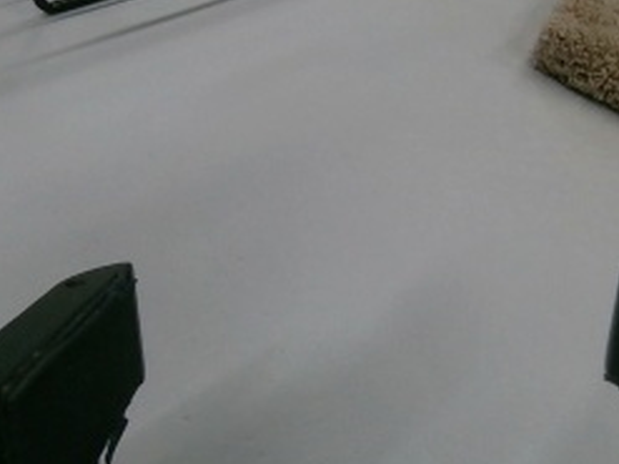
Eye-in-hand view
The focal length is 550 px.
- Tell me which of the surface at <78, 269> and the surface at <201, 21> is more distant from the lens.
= surface at <201, 21>
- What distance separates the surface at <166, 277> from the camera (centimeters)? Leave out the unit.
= 14.8
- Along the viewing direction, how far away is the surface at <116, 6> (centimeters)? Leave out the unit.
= 22.3
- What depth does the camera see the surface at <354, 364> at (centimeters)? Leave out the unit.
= 13.7
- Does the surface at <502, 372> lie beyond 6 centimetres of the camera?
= Yes.
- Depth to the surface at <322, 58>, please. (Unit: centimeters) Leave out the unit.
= 21.4
